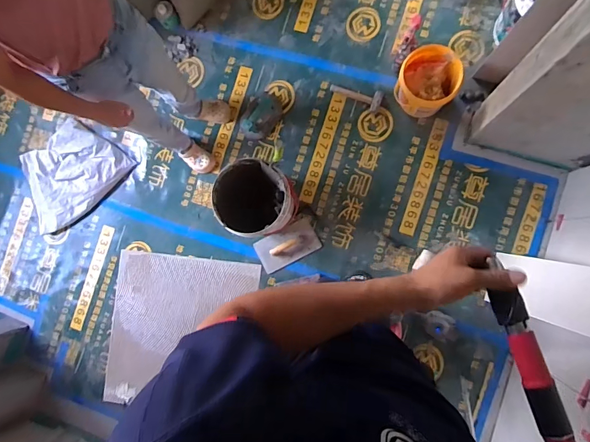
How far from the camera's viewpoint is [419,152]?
1789 mm

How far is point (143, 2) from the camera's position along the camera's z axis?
1.838 meters

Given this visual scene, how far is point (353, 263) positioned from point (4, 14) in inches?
57.93

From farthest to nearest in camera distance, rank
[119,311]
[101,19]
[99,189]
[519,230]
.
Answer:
[99,189], [519,230], [119,311], [101,19]

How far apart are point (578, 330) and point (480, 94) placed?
41.99 inches

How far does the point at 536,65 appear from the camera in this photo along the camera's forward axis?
3.750ft

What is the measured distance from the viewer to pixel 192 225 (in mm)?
1884

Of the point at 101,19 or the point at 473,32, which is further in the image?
the point at 473,32

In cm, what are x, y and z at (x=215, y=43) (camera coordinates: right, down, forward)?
(-40.1, -89.7, 196.3)

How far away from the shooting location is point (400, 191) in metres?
1.782

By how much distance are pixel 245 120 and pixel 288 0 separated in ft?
2.109

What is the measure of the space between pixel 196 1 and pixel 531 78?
1527 mm

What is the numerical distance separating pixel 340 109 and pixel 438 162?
514 millimetres

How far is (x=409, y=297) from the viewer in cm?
47.2

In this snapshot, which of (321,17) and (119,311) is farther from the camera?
(321,17)

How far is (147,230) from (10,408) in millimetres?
971

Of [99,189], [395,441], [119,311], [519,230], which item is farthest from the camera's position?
[99,189]

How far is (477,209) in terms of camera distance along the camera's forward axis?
68.34 inches

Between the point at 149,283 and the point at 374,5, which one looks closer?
the point at 149,283

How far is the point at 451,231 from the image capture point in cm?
174.8

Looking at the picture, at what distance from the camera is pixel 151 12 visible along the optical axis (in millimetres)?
1889

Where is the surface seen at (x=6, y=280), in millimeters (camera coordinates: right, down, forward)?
(-1437, 296, 1934)

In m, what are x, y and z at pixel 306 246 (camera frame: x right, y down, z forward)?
(0.055, 0.118, 1.820)
